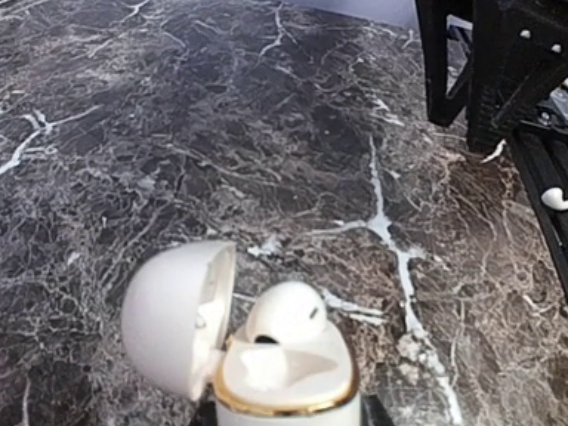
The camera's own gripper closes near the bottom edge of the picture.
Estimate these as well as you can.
[INFO] offset from gripper axis to the white seated earbud at (289, 312) (m; count right and down as positive): [0.00, -0.03]
[INFO] horizontal and vertical fingertip correction for the cream charging case at (286, 397) (m; positive means right and down): [0.00, -0.03]
